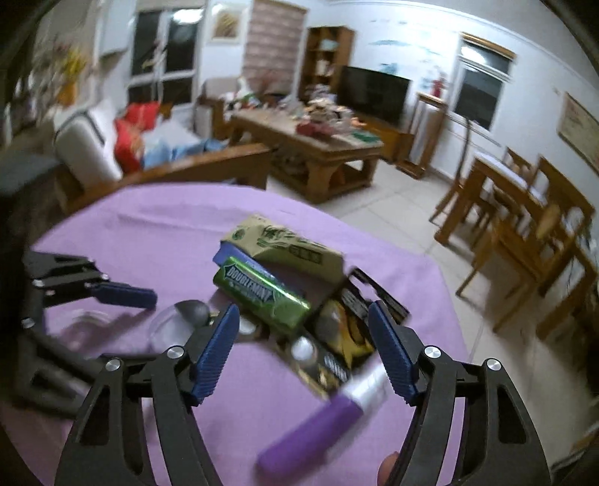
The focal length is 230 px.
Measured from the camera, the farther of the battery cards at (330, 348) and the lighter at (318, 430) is the battery cards.
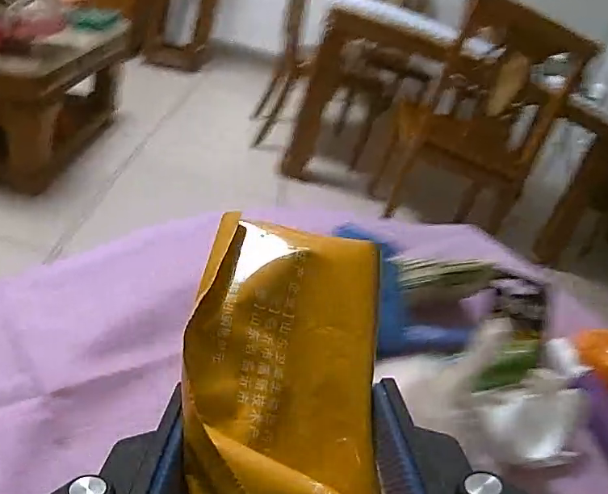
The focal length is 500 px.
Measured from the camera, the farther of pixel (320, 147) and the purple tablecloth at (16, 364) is pixel (320, 147).
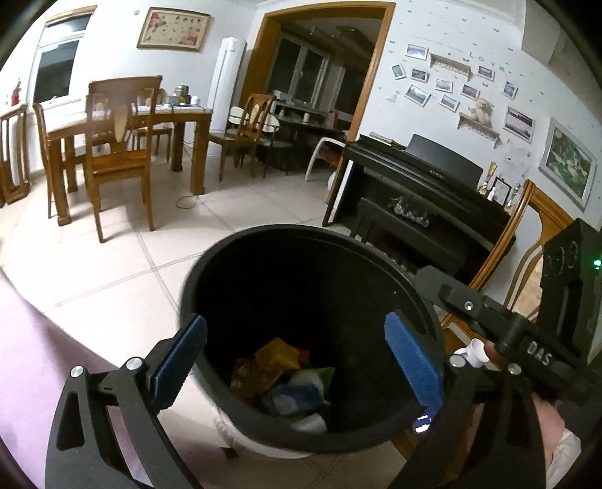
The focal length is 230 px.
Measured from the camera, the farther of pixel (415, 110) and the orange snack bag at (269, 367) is pixel (415, 110).
